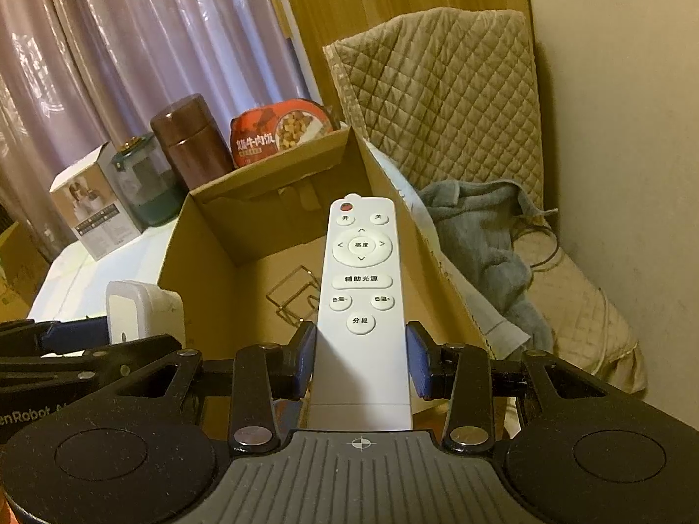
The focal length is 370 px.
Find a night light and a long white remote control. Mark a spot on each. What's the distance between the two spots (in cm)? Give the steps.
Night light: pixel (140, 310), depth ≈ 16.4 cm
Long white remote control: pixel (362, 295), depth ≈ 14.9 cm
Gap across the image ≈ 11.4 cm
Depth gap = 16.4 - 14.9 = 1.5 cm
Distance = sqrt(gap across the image^2 + depth gap^2) = sqrt(11.4^2 + 1.5^2) = 11.5 cm
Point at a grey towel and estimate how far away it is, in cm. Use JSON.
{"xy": [490, 236], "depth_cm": 77.3}
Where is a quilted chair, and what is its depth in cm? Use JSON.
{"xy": [441, 98], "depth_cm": 67.3}
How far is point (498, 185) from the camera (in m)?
0.76
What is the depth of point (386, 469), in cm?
5.0
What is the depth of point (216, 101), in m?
1.39
